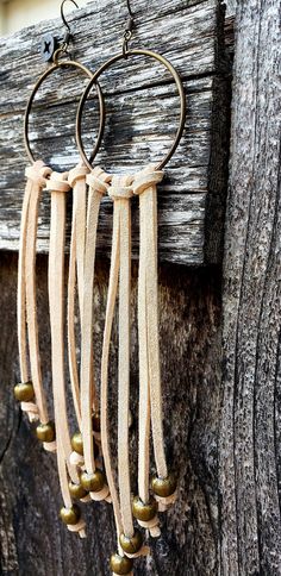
For a two-finger grasp, how wide is the antiqued brass hoop located at 108,64?
=> 3.4 cm, roughly.
Which is greater in size, the tan suede cord located at 123,362 or the fringe earring located at 148,346?
=> bigger is the fringe earring
Report the point-to-point distance between the fringe earring located at 148,346 and the tan suede cord located at 123,362.
=> Close to 1.2 cm.
